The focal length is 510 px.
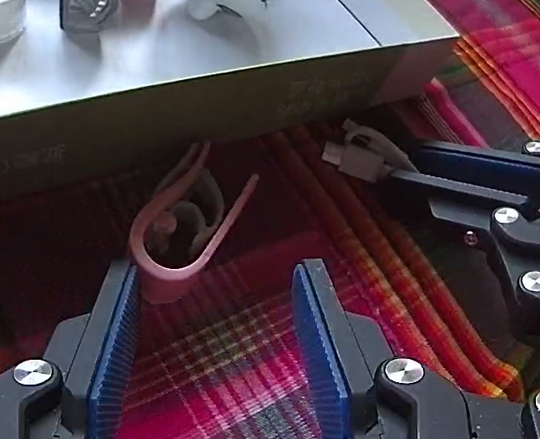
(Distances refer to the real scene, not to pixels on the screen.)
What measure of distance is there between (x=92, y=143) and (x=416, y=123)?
0.139 m

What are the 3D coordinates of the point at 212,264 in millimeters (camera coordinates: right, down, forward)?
(-17, 13, 147)

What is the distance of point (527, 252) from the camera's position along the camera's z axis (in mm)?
127

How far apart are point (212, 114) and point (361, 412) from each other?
9.8cm

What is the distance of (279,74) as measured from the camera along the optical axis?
14.7 centimetres

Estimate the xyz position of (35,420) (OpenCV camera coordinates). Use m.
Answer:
(-0.037, 0.034, 0.072)

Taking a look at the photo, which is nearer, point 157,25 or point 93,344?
point 93,344

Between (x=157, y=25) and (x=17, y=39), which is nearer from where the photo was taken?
(x=17, y=39)

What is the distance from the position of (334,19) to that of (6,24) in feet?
0.491

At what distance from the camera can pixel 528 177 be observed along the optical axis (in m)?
0.154

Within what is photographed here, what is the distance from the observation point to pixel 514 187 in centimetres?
15.9

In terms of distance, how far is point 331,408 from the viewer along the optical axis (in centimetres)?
8.4

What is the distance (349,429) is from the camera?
0.253ft

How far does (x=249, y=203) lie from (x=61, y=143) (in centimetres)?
6.3

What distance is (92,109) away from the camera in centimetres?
11.8

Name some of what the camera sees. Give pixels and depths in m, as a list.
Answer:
- pink clip (180, 237): 0.139 m
- green cardboard tray (85, 154): 0.132 m

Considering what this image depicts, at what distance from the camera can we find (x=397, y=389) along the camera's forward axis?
0.080 metres

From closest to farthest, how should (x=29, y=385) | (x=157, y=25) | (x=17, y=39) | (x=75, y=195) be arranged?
(x=29, y=385)
(x=75, y=195)
(x=17, y=39)
(x=157, y=25)
